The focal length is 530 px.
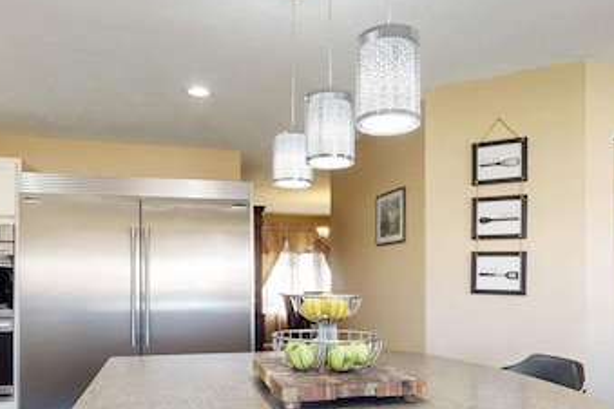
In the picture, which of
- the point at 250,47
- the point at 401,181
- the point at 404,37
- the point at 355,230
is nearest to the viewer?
the point at 404,37

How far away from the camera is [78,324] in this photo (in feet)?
11.8

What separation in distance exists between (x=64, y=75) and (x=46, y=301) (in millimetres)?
1511

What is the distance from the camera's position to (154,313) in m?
3.67

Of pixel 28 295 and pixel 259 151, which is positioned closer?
pixel 28 295

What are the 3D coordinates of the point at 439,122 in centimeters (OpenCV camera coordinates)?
(78, -47, 318)

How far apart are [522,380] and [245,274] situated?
2476mm

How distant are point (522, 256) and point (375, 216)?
48.5 inches

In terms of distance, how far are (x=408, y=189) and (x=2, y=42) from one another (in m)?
2.30

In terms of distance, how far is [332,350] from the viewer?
1.46 metres

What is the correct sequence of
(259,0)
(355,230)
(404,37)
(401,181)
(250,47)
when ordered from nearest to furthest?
(404,37) → (259,0) → (250,47) → (401,181) → (355,230)

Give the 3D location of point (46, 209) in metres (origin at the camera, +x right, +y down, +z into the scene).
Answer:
(-1.78, 0.05, 3.67)

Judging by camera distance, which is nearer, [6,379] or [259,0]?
[259,0]

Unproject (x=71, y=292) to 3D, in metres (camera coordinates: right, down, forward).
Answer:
(-1.61, 0.61, 3.61)

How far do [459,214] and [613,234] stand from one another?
2.68 ft

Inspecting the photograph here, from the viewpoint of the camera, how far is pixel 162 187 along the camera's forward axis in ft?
12.6

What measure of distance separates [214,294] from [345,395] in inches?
103

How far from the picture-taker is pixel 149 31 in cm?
260

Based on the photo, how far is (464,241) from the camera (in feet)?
10.0

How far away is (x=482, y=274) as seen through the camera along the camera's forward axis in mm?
2989

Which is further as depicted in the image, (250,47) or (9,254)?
(9,254)

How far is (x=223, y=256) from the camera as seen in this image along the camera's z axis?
150 inches

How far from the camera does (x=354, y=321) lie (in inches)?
169
